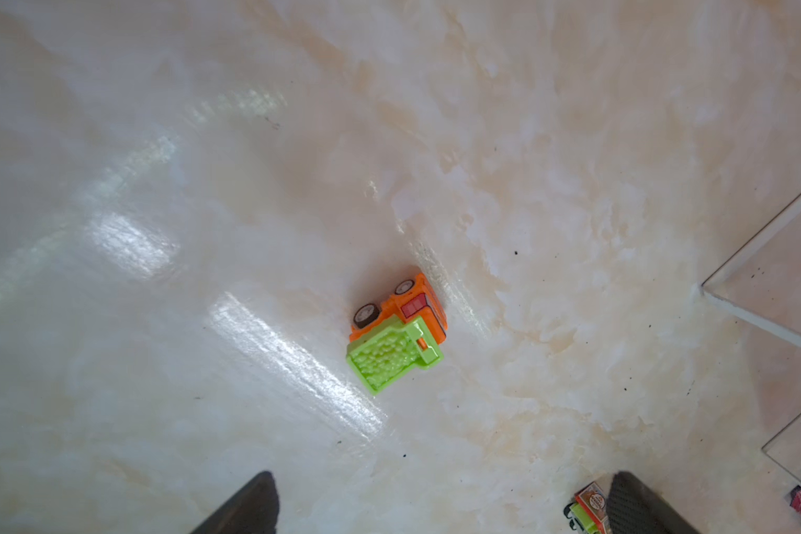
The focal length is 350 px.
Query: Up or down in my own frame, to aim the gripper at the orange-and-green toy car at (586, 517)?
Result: Down
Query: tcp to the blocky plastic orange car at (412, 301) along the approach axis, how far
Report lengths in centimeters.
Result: 8.2 cm
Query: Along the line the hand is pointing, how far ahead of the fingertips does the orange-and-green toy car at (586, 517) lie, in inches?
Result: 4.7 in
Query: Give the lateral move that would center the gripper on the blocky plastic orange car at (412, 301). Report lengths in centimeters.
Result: 1.3 cm to the left
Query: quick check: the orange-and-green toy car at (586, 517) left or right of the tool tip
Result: Right
